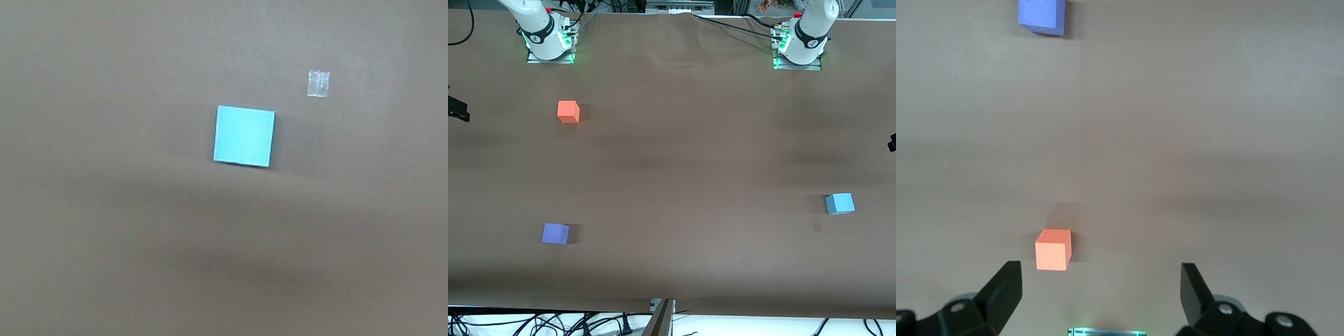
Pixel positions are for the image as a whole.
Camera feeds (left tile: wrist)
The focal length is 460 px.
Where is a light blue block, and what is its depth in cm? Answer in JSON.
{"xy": [245, 135], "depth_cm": 53.5}
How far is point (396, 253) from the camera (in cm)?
58.3
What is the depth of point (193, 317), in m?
0.598
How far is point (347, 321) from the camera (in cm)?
59.7
